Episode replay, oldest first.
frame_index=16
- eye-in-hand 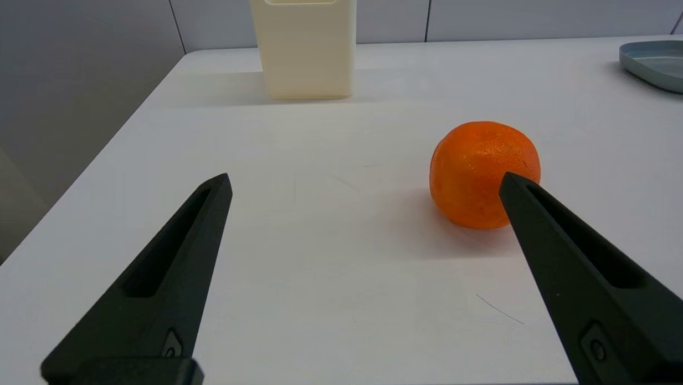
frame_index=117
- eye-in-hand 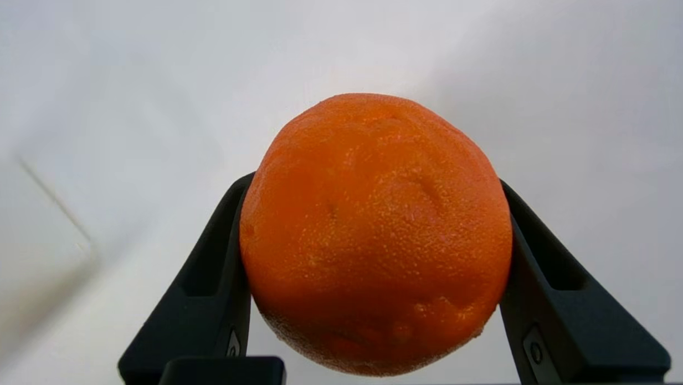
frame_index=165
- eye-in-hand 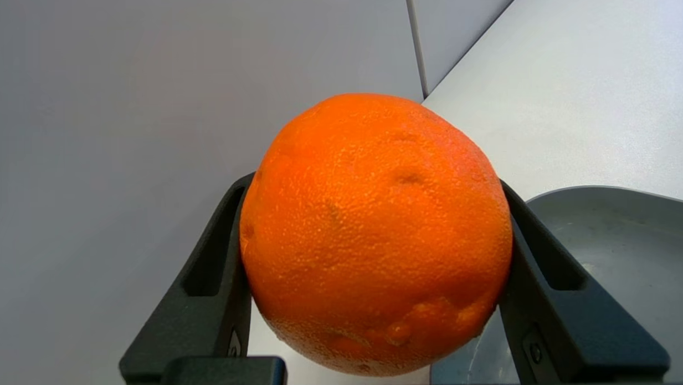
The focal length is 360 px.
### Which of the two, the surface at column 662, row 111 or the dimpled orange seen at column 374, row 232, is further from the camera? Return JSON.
{"result": "surface at column 662, row 111"}

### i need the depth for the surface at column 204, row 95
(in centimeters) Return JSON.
{"result_cm": 14.9}

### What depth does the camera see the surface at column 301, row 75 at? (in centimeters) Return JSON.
{"result_cm": 18.0}

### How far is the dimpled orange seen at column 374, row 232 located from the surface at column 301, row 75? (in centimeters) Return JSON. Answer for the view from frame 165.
{"result_cm": 13.2}

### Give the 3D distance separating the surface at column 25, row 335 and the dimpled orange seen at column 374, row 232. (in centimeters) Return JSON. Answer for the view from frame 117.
{"result_cm": 31.5}

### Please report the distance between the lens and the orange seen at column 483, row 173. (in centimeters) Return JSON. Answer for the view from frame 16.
{"result_cm": 22.4}

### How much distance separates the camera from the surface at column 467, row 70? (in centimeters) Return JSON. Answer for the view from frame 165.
{"result_cm": 27.6}

